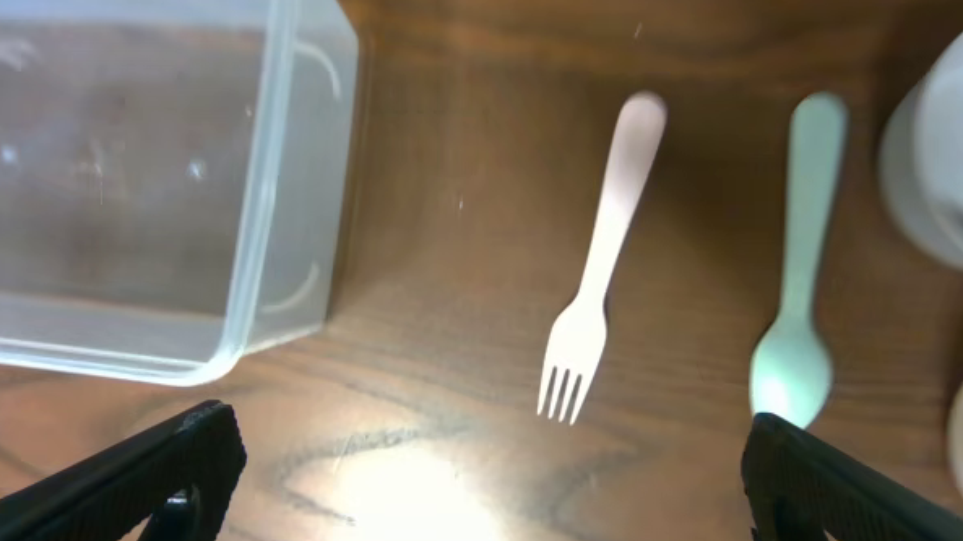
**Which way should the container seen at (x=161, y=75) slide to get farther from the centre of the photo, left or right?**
left

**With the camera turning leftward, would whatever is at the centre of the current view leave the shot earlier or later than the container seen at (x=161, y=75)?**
earlier

